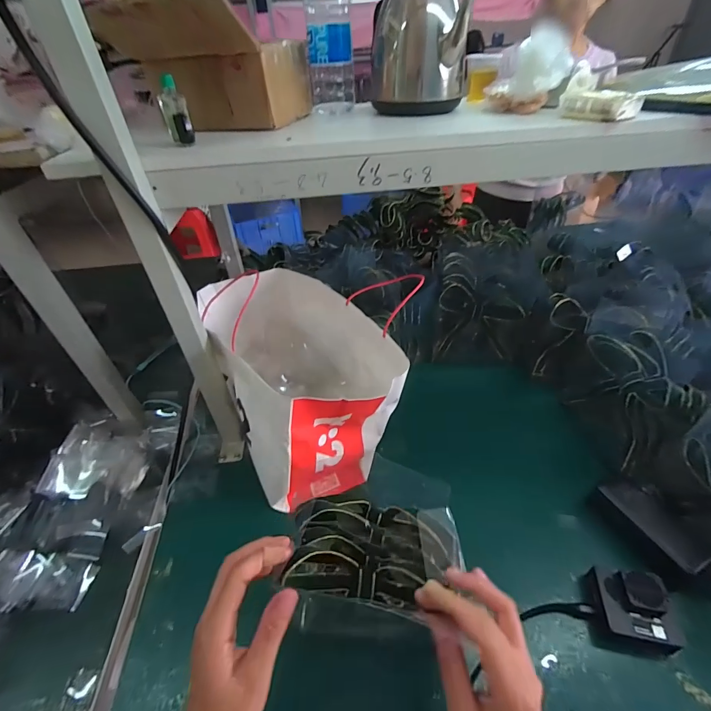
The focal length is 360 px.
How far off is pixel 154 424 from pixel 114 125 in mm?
514

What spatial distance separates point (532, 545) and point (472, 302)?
0.511m

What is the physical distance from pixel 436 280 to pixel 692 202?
78.8 cm

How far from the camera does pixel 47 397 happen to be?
72.3 centimetres

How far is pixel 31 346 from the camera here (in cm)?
67.6

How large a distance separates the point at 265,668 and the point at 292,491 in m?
0.262

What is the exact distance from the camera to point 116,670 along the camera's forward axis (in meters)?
0.463

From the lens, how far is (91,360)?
593 mm

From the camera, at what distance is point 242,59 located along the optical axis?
0.400 m

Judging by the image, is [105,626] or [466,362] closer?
[105,626]

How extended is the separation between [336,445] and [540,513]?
49.4cm

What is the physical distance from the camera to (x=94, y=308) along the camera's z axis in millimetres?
754

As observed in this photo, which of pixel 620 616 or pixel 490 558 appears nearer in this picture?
pixel 620 616

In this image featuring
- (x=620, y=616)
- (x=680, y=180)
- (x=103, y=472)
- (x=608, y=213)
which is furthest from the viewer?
(x=608, y=213)

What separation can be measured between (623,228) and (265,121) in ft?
3.730

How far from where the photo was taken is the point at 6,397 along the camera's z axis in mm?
646

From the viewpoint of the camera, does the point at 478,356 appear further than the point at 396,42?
Yes

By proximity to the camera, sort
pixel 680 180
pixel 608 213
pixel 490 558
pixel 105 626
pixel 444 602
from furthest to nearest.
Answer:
pixel 608 213
pixel 680 180
pixel 490 558
pixel 105 626
pixel 444 602

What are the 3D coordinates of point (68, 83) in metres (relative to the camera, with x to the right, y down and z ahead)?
(-0.254, -0.242, 0.312)

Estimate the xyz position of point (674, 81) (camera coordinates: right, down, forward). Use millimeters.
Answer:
(620, -534, 670)

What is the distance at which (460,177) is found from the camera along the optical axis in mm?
1374

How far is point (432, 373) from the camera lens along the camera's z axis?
33.59 inches

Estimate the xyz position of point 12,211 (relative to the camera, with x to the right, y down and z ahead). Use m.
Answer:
(-0.435, -0.185, 0.455)
